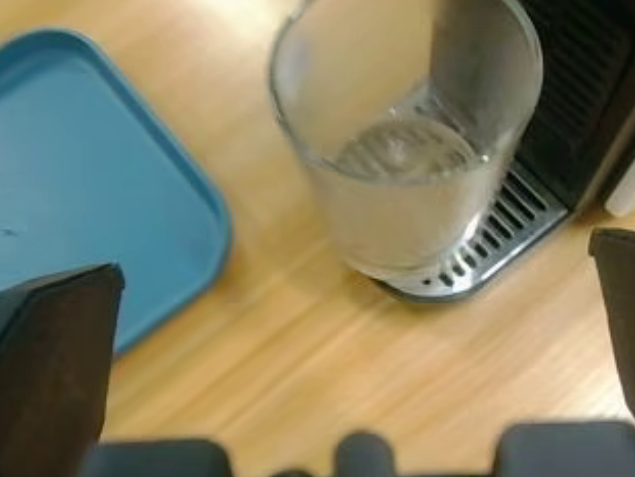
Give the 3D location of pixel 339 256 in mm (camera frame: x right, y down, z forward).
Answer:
(9, 8, 261)

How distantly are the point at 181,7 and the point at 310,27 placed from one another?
0.564 ft

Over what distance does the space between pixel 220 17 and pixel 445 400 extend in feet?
0.725

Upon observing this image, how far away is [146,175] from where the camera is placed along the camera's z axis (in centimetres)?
28.8

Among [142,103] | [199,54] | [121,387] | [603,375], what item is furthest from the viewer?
[199,54]

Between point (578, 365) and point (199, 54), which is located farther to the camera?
point (199, 54)

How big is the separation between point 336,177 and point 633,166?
0.115 metres

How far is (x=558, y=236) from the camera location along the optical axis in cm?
25.3

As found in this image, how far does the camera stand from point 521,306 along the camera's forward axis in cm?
24.2

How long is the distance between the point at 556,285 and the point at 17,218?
0.786 ft

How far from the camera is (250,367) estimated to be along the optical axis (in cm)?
24.6

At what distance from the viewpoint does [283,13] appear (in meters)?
0.321

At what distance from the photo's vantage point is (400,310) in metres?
0.248

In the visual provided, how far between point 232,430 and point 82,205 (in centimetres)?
12.6

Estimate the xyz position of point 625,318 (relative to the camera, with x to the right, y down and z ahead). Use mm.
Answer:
(55, 14, 105)

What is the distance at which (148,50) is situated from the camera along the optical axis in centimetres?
32.2

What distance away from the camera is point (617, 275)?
0.356ft

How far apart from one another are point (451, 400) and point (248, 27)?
0.209m

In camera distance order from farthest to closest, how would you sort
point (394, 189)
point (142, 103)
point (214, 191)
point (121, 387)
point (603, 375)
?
1. point (142, 103)
2. point (214, 191)
3. point (121, 387)
4. point (603, 375)
5. point (394, 189)

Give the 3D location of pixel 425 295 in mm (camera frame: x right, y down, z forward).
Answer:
(40, 22, 226)

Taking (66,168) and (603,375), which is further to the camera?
(66,168)

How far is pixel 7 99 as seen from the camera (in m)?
0.316
